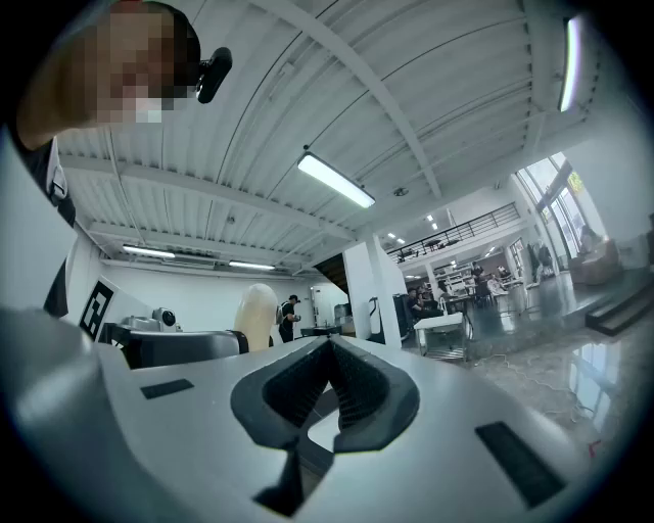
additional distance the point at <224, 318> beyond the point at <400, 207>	0.9 m.
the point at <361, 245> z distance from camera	4.1 m.
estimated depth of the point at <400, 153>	1.5 m.
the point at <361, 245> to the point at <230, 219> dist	3.1 m.
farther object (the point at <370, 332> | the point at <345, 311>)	The point at <345, 311>.
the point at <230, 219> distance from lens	2.3 m.
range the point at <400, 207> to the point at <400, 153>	1.3 m.
